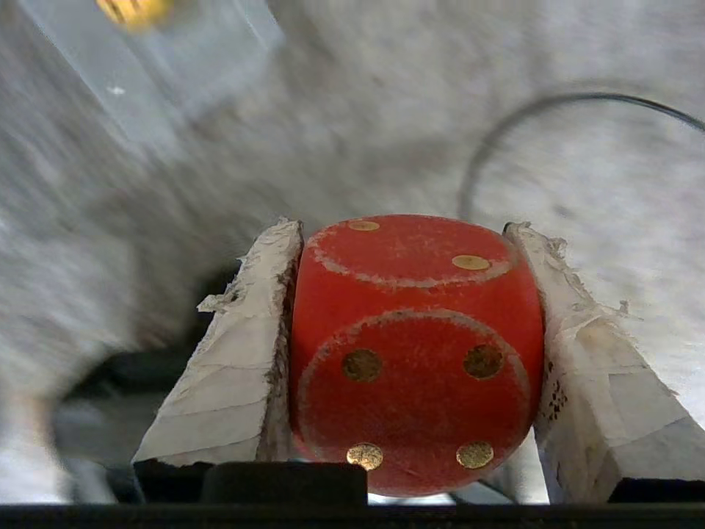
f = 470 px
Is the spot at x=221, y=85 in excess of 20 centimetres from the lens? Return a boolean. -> true
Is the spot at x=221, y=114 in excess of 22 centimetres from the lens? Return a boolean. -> true
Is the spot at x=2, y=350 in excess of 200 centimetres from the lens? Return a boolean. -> false
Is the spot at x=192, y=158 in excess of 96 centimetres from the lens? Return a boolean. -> false
